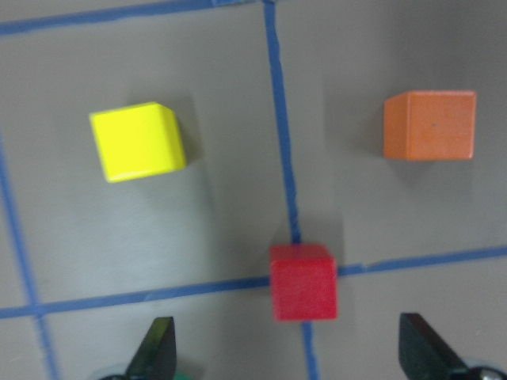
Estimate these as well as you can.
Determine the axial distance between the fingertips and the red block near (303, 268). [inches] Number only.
5
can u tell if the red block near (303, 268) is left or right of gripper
right
